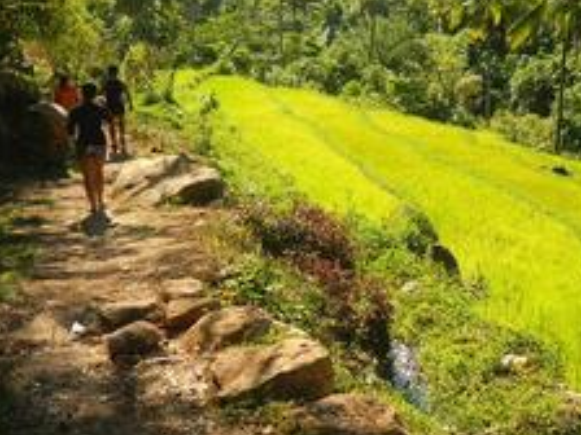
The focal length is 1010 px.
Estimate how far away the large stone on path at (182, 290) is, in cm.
847.7
